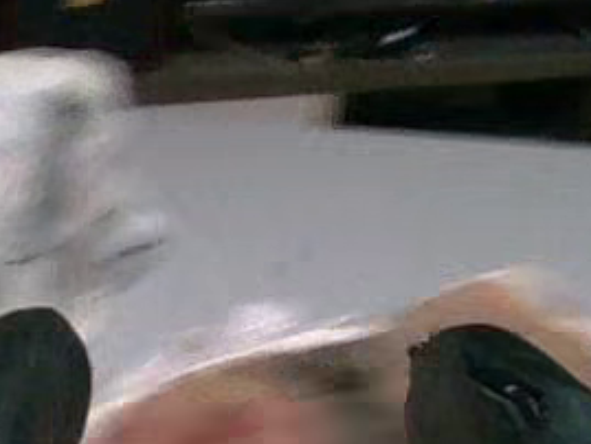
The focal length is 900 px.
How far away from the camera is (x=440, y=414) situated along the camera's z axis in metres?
0.097

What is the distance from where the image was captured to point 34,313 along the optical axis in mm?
100

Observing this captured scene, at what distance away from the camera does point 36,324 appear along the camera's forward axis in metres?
0.097

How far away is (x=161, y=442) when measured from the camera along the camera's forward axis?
17.0 centimetres

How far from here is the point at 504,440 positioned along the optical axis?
7.9 centimetres

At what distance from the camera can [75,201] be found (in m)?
0.396
